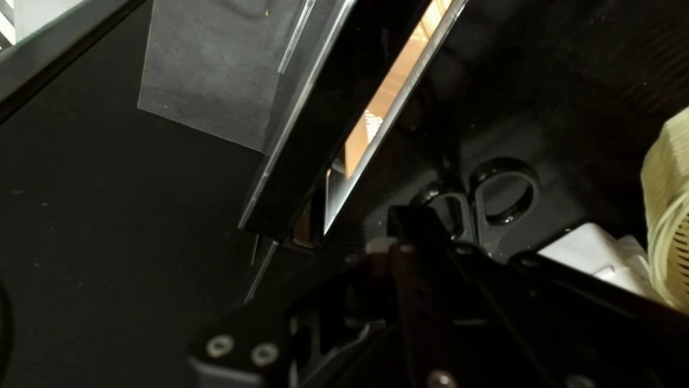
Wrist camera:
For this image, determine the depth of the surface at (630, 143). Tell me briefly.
It's about 21.4 centimeters away.
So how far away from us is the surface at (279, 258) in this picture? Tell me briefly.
27.4 centimeters from the camera.
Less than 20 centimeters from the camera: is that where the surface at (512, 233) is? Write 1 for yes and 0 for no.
0
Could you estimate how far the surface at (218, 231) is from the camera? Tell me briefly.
It's 46.2 centimeters away.
